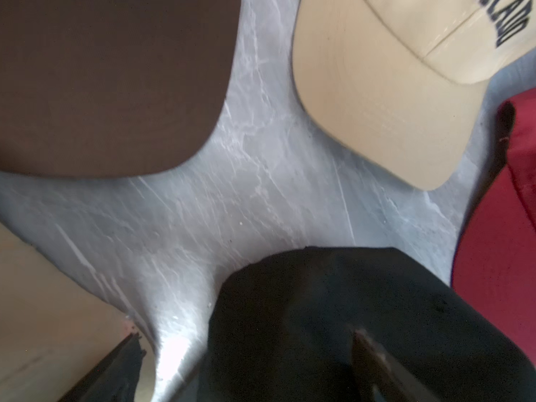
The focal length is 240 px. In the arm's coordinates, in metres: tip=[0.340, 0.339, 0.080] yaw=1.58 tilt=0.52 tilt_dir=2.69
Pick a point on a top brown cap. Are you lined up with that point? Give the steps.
Top brown cap: at (62, 87)
Going straight down, the gripper lands at: (224, 294)
Offset right in the picture ≈ -0.078 m
Offset up in the picture ≈ 0.101 m
Picture right, in the arm's axes = (cos(yaw), sin(yaw)) = (cos(1.58), sin(1.58)) = (-0.009, 1.000)
Picture up, in the arm's axes = (-sin(yaw), cos(yaw)) = (-1.000, -0.009)
Move = offset right × picture right + offset up × picture up = -0.078 × (-0.009, 1.000) + 0.101 × (-1.000, -0.009) = (-0.100, -0.079) m
New position = tip + move = (0.340, 0.339) + (-0.100, -0.079) = (0.240, 0.260) m
Distance to move = √((-0.100)² + (-0.079)²) = 0.127 m
Lined up (within 0.02 m)? 0.127 ≥ 0.02, so no
